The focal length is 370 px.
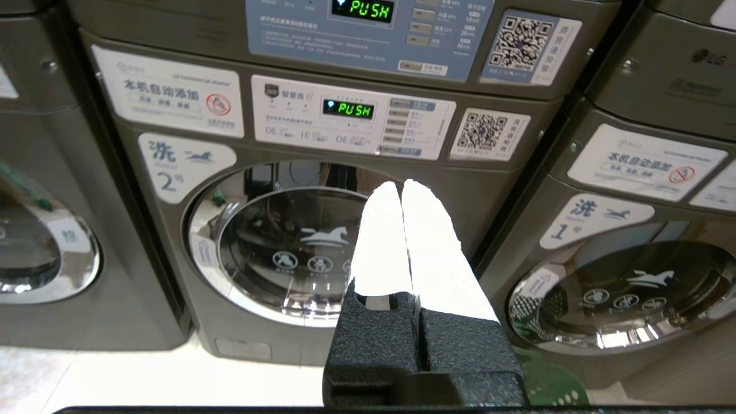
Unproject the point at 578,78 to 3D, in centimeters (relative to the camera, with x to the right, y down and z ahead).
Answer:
(31.7, -19.6, 56.3)

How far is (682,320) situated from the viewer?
0.96 metres

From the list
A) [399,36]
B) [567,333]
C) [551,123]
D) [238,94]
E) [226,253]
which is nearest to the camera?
[399,36]

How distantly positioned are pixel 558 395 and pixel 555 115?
85.0cm

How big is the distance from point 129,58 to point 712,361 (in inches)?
65.09

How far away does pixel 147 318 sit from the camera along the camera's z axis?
1.02m

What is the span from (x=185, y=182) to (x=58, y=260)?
440mm

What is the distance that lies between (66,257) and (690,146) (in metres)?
1.17

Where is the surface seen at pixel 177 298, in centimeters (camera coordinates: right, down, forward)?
(-53.4, 25.4, 104.2)

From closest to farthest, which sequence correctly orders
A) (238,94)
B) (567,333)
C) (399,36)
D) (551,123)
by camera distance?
(399,36)
(238,94)
(551,123)
(567,333)

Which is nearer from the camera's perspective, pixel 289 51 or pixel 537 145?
pixel 289 51

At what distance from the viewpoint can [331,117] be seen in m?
0.54

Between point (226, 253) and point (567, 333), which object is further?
point (567, 333)

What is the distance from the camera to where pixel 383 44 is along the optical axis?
0.46 metres

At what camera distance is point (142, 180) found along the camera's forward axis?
659 mm

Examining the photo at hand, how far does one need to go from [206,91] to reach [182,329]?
0.89m

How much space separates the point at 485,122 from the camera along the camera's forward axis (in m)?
0.56

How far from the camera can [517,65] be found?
49.2 cm

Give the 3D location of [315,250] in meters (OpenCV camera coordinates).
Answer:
(-0.113, 0.089, 0.788)

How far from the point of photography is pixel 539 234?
720 millimetres

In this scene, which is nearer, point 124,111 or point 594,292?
point 124,111

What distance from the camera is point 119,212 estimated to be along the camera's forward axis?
742 millimetres

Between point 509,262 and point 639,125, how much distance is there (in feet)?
1.20
